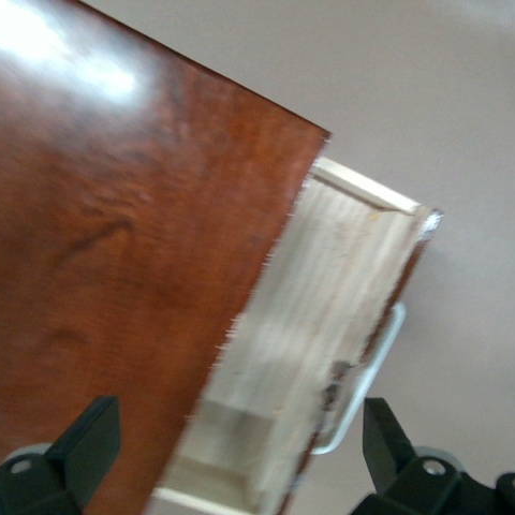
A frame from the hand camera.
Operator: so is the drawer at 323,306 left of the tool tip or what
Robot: no
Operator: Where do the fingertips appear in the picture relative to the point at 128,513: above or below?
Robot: The fingertips appear above the point at 128,513 in the picture.
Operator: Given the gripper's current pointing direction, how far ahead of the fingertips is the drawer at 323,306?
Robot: Along where the gripper points, the separation between its tips and the drawer at 323,306 is 24.4 cm.
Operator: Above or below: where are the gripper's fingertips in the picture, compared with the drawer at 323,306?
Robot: The gripper's fingertips appear below the drawer at 323,306 in the picture.
